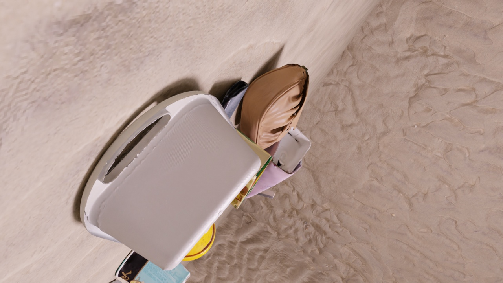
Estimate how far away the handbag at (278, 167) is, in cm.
91.3
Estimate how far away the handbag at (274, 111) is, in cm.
74.5
